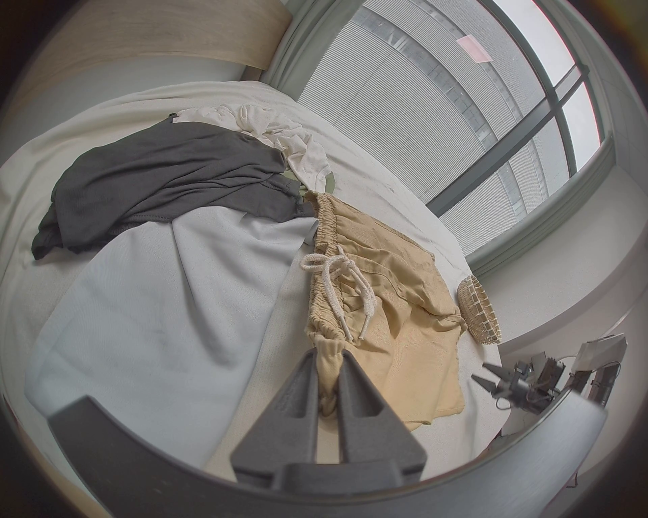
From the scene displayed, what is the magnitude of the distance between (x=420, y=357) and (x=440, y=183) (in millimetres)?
1492

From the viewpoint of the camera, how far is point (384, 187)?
2.125 ft

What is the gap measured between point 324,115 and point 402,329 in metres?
1.25

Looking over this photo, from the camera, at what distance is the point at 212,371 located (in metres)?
0.11

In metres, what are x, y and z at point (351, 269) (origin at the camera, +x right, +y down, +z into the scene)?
(0.028, 0.010, 0.171)

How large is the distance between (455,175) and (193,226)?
1.68 metres

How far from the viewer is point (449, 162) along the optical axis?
3.469 ft

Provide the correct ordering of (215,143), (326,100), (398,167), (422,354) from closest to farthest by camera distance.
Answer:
(215,143) < (422,354) < (326,100) < (398,167)

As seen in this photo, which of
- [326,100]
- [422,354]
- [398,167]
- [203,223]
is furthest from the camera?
[398,167]

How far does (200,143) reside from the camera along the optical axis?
16.2 centimetres

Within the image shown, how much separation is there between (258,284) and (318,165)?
0.30 metres

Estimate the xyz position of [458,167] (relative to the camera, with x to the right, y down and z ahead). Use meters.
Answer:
(1.076, -0.734, 1.069)

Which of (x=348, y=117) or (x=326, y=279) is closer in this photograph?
(x=326, y=279)

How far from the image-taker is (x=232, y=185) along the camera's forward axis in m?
0.17

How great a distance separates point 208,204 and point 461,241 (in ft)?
6.39

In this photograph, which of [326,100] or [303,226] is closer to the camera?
[303,226]

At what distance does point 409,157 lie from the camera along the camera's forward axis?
1.09 m

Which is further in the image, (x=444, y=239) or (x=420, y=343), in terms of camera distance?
(x=444, y=239)

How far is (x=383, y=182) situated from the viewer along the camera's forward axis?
27.09 inches

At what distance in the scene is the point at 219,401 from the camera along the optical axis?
3.76 inches

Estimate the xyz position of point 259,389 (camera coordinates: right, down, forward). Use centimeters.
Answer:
(-5.6, 11.3, 12.5)

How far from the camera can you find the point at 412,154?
1.07 meters

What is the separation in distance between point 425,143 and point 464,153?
0.35 meters
